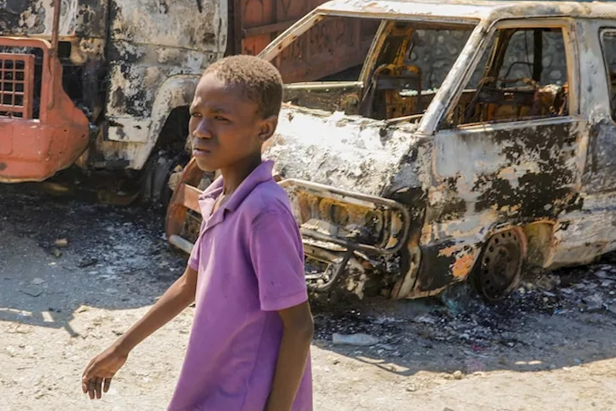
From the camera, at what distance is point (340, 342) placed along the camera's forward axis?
453 centimetres

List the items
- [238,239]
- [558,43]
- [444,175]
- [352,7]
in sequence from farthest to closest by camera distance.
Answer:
[558,43]
[352,7]
[444,175]
[238,239]

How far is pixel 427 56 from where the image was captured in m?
9.97

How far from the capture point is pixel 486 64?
6482mm

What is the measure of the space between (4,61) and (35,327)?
5.61 ft

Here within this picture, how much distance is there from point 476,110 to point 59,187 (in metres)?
2.98

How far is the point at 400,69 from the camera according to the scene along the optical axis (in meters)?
6.25

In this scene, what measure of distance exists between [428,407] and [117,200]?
10.6 ft

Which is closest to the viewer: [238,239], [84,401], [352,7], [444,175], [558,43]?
[238,239]

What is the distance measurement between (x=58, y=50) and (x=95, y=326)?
6.66 feet

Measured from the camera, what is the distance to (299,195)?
465 centimetres

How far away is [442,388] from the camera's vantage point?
409 centimetres

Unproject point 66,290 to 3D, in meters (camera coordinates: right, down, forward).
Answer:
(-1.33, 0.47, 5.07)

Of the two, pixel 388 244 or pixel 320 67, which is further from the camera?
pixel 320 67

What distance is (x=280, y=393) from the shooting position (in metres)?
1.98

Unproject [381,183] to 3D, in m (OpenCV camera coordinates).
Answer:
(0.34, -0.10, 4.37)

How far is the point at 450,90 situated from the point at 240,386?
2.87 meters

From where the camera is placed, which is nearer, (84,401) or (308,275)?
(84,401)

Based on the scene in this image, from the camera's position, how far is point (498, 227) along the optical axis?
4779 millimetres

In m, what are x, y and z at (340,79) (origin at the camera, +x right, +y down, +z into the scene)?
(0.29, -1.13, 8.32)

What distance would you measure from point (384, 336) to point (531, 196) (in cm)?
106

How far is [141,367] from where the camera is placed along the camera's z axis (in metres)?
4.13
